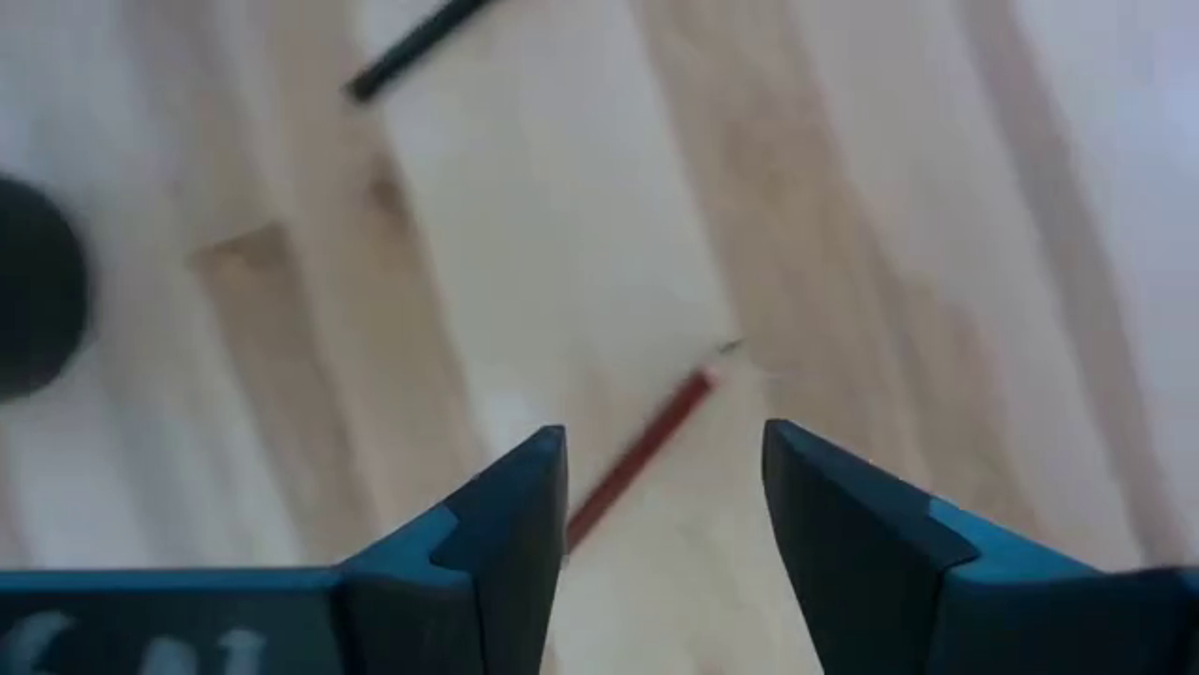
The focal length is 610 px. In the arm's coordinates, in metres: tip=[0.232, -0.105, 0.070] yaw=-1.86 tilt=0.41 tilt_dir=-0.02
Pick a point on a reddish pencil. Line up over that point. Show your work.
Reddish pencil: pixel (645, 450)
Where the gripper would land: (669, 414)
Gap right in the picture ≈ -0.008 m
Gap up in the picture ≈ -0.013 m
Picture right, in the arm's axes = (cos(yaw), sin(yaw)) = (cos(-1.86), sin(-1.86)) = (-0.285, -0.958)
Picture up, in the arm's axes = (-sin(yaw), cos(yaw)) = (0.958, -0.285)
Move = gap right · picture right + gap up · picture up = -0.008 · (-0.285, -0.958) + (-0.013) · (0.958, -0.285) = (-0.010, 0.011) m
New position = tip + move = (0.232, -0.105) + (-0.010, 0.011) = (0.222, -0.094) m
Distance to move = √((-0.010)² + 0.011²) = 0.015 m
Already lined up (within 0.02 m)? 0.015 < 0.02, so yes
